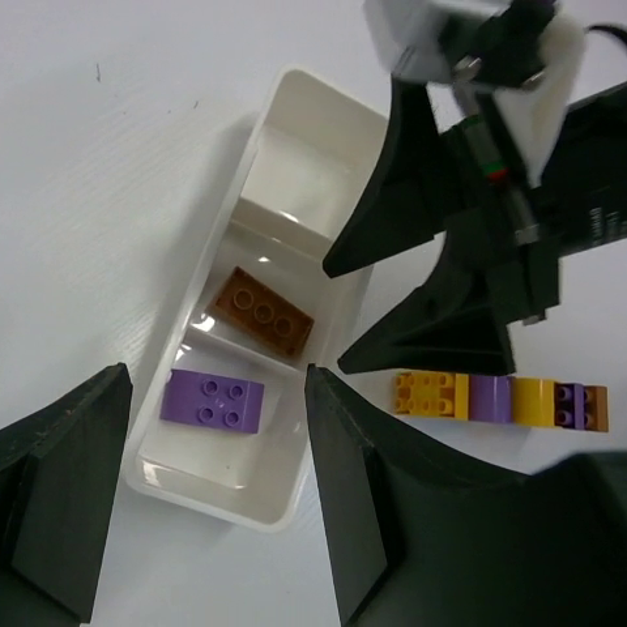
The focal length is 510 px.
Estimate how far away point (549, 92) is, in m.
0.14
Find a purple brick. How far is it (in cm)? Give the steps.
Pixel: (200, 399)
Edges: (208, 426), (216, 374)
Apparent span = √((216 − 208)² + (426 − 374)²) = 53 px
True span ≈ 3.1 cm
Distance = focal length × true span ÷ apparent span = 510 × 3.1 ÷ 53 = 29.8 cm
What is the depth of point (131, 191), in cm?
33.5
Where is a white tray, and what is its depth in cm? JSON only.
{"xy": [316, 140], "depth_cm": 37.6}
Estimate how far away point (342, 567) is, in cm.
10.1
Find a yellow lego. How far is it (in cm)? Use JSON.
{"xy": [423, 392], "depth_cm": 34.0}
